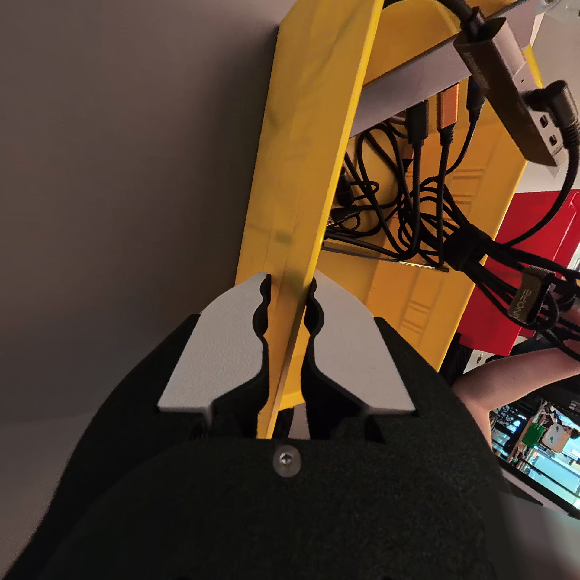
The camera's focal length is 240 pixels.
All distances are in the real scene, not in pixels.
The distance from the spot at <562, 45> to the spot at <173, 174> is 0.649 metres.
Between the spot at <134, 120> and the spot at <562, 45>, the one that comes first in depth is the spot at <134, 120>.
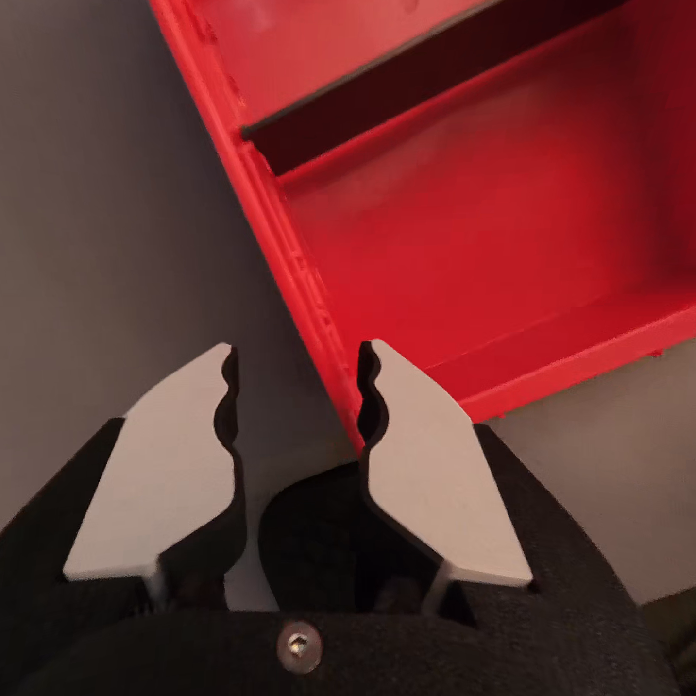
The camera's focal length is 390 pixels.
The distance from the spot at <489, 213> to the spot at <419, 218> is 0.038 metres.
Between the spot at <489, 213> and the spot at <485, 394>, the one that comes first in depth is the spot at <485, 394>.
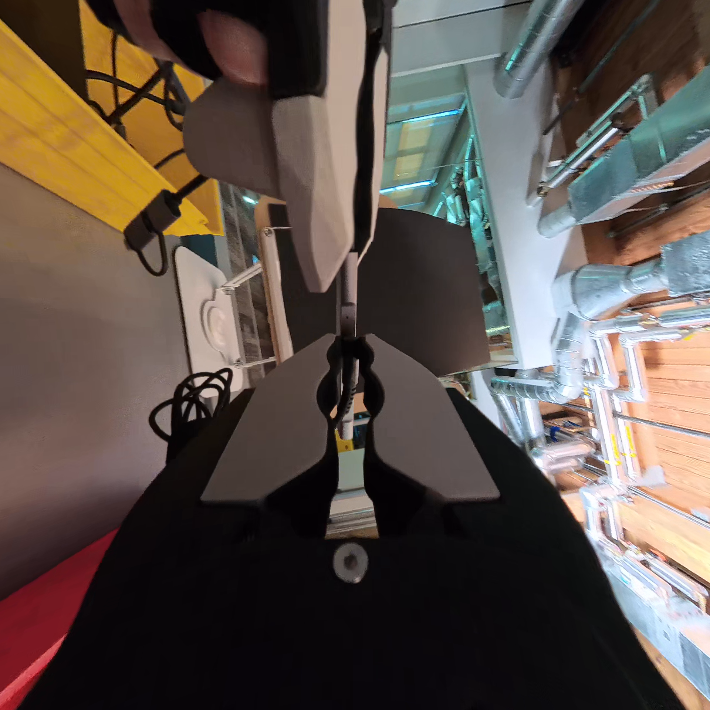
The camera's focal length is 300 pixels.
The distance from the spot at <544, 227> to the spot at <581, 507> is 2.544 metres.
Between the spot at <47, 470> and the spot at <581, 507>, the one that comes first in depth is the spot at <47, 470>.
